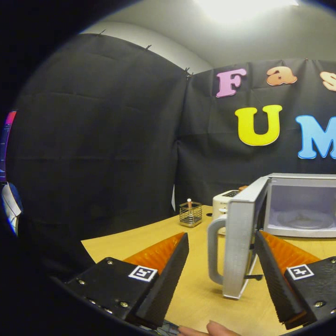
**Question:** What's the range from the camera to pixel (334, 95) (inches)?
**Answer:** 16

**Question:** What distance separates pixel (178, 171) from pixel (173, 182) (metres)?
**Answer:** 0.11

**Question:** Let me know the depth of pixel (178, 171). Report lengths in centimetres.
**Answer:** 113

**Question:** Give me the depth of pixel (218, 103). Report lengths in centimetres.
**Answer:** 101

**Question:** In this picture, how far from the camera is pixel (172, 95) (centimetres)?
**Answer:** 112

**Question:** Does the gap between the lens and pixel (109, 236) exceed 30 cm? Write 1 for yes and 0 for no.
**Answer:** 1

